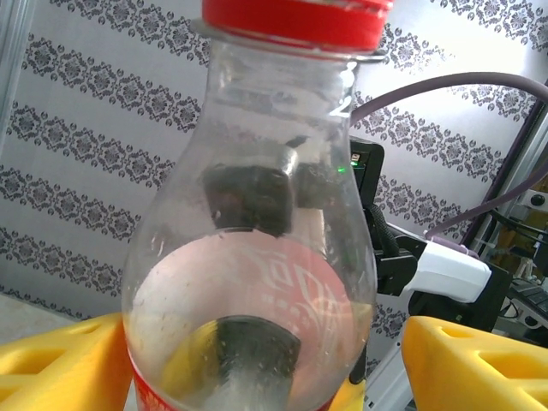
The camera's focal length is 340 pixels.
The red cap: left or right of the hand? right
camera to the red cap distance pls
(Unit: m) 0.062
